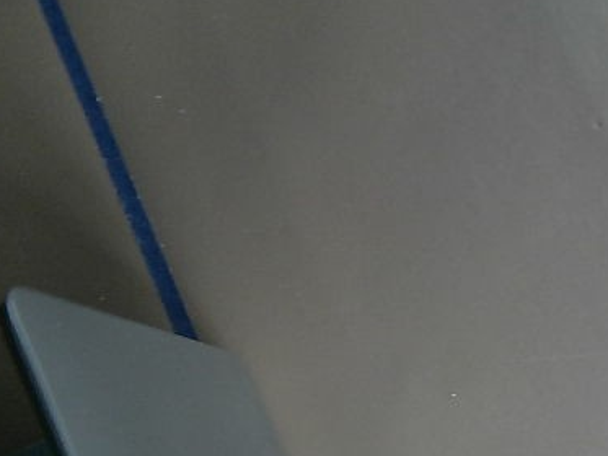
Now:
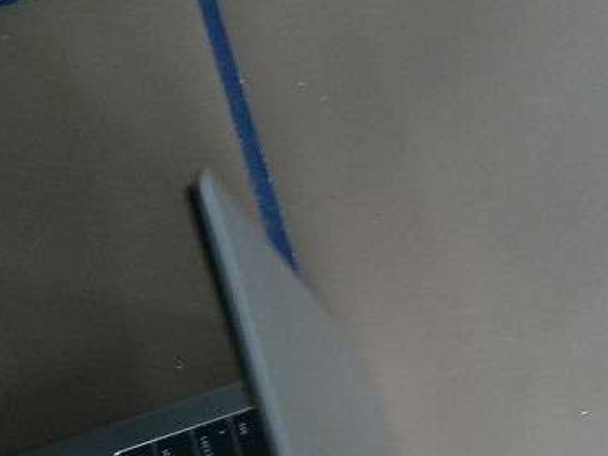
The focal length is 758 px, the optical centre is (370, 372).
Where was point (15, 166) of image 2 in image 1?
out of view
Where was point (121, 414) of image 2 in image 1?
[20, 440]
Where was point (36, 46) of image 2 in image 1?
out of view
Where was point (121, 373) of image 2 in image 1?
[15, 401]
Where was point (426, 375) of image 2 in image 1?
[306, 374]
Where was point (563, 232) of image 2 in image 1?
[422, 225]
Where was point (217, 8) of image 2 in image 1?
[66, 25]
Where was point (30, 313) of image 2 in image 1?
out of view
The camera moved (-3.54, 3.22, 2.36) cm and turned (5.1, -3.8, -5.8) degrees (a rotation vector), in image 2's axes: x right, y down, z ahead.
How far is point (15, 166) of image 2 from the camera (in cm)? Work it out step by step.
Match in image 1: out of view, so can't triangulate
Estimated depth ≈ 39.6 cm
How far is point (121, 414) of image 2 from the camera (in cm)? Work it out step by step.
Match in image 1: (20, 440)
Lens distortion: small
With the camera's turn undone = (20, 440) rotated by (-5.1, 3.8, 5.8) degrees = (68, 473)
Parallax in y = 473 − 414 = 59 px
Pixels from centre = 473 − 372 = 101 px
Depth = (focal length × move down − pixels from centre × move ahead) / parallax = (758 × 3.22 − 101 × 2.36) / 59 = (2440.76 − 238.36) / 59 = 2202.4 / 59 = 37.3 cm
